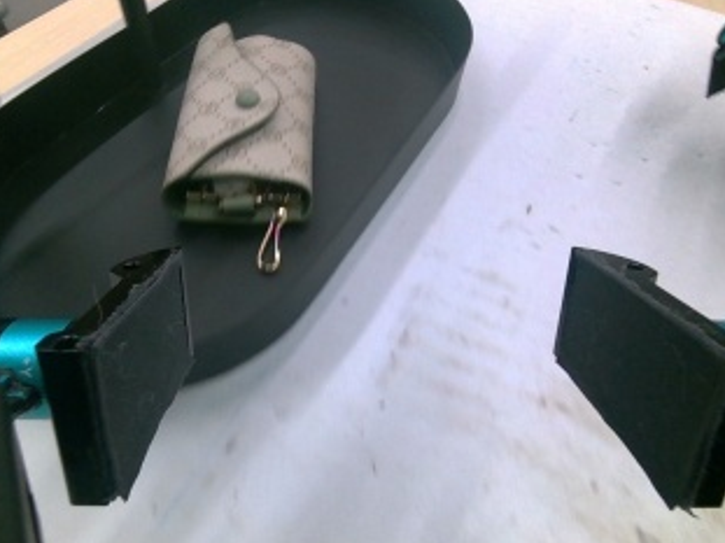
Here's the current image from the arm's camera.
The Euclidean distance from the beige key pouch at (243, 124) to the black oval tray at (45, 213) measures 9 cm.
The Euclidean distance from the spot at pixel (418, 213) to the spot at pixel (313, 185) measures 5 cm.
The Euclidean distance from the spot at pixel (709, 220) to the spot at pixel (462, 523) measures 19 cm.
